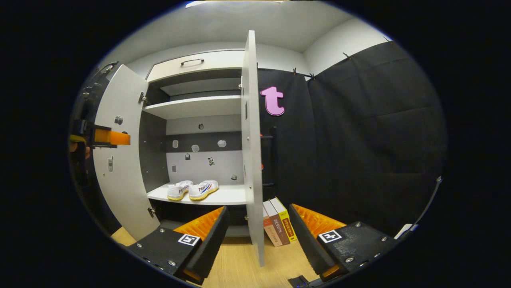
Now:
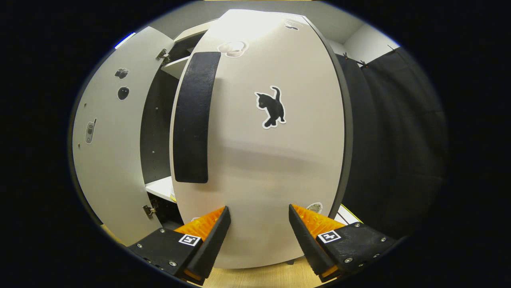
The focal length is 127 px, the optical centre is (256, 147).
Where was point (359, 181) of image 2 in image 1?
[302, 178]
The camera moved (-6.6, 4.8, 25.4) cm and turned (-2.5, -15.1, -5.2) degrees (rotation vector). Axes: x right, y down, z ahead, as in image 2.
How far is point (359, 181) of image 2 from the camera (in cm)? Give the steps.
Match in image 1: (302, 178)
Lens distortion: too large to triangulate
Depth ≈ 55.4 cm
